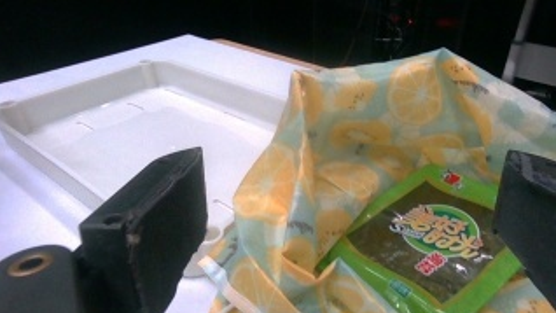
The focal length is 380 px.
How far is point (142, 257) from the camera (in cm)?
6.2
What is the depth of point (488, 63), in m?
1.694
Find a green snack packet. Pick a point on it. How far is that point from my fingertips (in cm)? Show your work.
Where the fingertips would meet: at (342, 175), depth ≈ 11.2 cm
Green snack packet: at (420, 245), depth ≈ 24.8 cm
Forward = object depth − fingertip depth = 24.8 − 11.2 = 13.6 cm
Right of the fingertips ≈ 6.2 cm
Down from the fingertips ≈ 5.4 cm
Straight-line distance = √(forward² + right² + down²) = √(13.6² + 6.2² + 5.4²) = 15.9 cm
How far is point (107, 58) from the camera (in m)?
0.613
